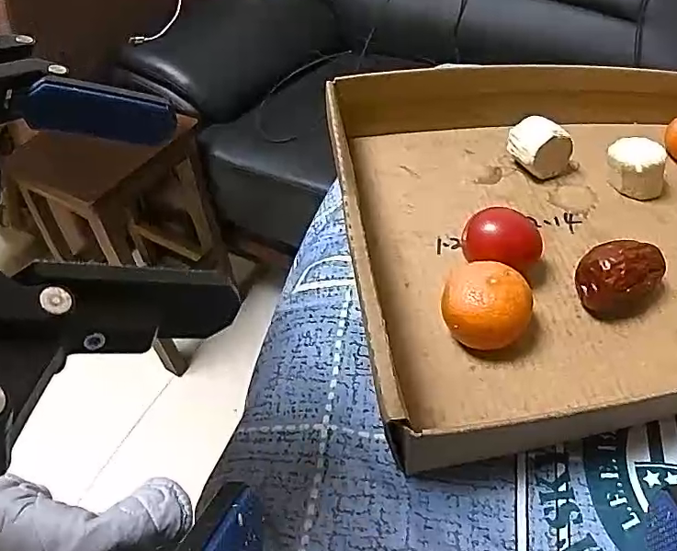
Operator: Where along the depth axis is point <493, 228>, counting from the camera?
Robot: about 216 mm
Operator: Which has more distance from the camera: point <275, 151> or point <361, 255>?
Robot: point <275, 151>
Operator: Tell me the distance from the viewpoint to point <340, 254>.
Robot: about 256 mm
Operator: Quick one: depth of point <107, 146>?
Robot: about 997 mm
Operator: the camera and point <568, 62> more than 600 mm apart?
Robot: yes
